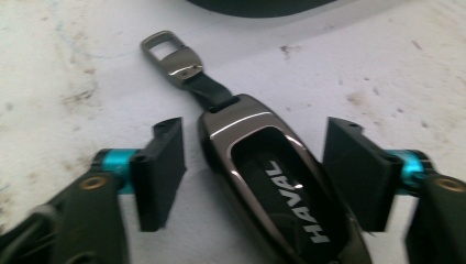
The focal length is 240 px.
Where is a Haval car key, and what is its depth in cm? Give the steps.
Pixel: (290, 207)
Edges: (217, 177), (291, 129)
Apparent size = √((291 − 217)² + (177 − 129)²) = 88 px
True size ≈ 3.8 cm
Distance from the camera = focal length × true size / apparent size = 240 × 3.8 / 88 = 10.4 cm
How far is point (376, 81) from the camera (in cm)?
14.1
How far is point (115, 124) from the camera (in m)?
0.119
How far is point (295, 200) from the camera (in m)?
0.097
